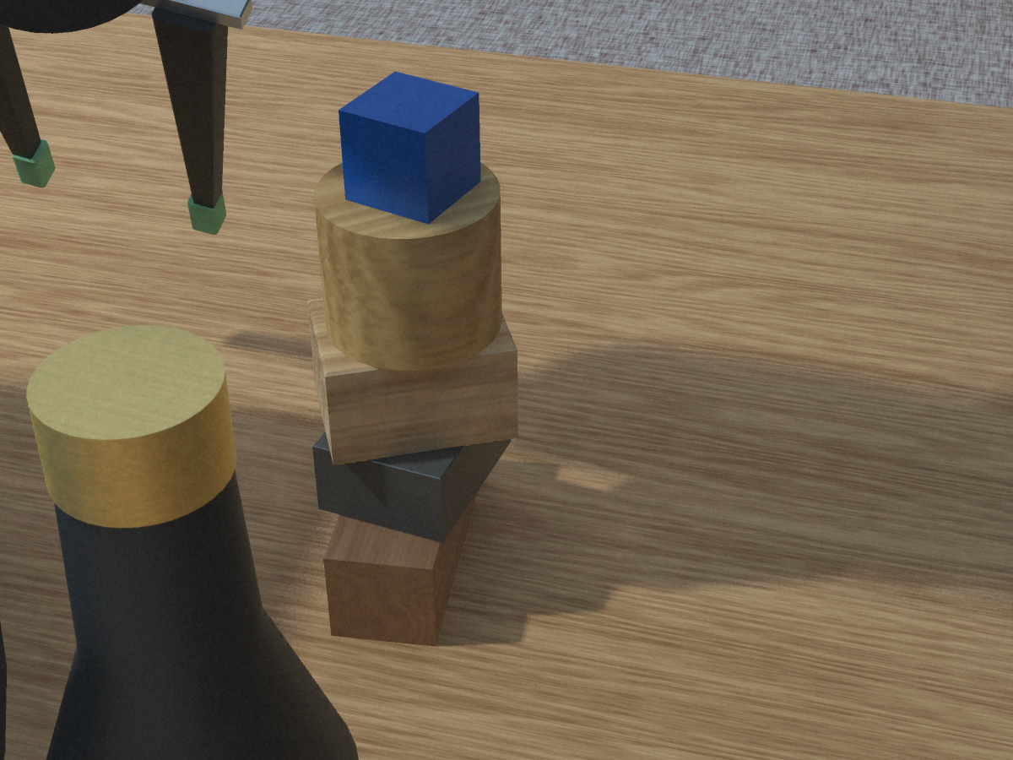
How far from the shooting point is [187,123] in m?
0.540

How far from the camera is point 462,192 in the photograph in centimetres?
47.8

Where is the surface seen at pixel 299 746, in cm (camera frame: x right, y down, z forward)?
(-3.6, 6.4, 28.7)

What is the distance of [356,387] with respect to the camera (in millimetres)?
490

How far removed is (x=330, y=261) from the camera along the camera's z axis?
47.7 cm

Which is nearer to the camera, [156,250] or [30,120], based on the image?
[30,120]

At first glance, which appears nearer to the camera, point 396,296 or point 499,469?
point 396,296

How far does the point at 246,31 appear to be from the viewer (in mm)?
917

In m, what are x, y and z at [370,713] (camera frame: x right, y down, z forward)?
(-0.042, 0.103, 0.503)

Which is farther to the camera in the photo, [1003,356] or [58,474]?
[1003,356]

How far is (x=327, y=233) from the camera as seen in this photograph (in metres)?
0.472

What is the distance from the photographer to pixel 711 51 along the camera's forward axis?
288.8 cm

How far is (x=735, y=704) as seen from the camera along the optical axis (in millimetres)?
505

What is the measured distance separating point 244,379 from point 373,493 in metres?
0.149

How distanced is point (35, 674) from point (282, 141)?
362 mm

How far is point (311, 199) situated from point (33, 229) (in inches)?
4.98

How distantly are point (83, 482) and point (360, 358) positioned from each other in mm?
246
